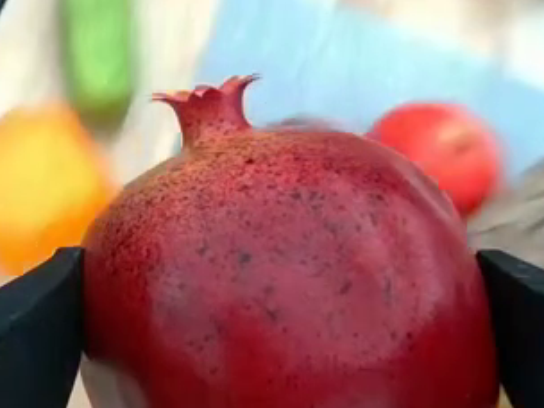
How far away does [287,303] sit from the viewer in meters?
0.082

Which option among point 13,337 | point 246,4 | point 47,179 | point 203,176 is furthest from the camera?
point 246,4

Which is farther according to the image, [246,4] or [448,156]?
[246,4]

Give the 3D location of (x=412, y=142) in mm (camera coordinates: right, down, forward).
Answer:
(71, -32, 299)

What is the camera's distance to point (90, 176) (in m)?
0.228

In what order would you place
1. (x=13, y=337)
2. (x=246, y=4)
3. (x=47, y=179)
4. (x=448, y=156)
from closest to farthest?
(x=13, y=337) < (x=47, y=179) < (x=448, y=156) < (x=246, y=4)

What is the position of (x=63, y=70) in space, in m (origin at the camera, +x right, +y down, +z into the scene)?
(-0.115, -0.074, 0.309)

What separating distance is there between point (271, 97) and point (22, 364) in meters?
0.288

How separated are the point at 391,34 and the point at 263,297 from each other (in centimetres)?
35.7

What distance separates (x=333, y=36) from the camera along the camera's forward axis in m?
0.385

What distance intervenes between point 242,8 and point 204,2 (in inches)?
0.99

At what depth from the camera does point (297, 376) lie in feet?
0.263

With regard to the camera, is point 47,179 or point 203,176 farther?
point 47,179

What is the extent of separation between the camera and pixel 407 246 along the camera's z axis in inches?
3.46

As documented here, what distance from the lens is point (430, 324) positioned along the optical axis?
86 millimetres

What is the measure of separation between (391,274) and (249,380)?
0.082 feet

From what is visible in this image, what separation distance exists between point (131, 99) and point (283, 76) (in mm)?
109

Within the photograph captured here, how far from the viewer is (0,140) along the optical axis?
0.222m

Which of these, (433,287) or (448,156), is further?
(448,156)

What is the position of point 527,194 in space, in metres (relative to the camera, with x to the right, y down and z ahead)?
(0.090, -0.004, 0.210)

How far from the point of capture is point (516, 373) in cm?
9.6

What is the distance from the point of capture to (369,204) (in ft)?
0.292

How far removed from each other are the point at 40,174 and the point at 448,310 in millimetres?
177
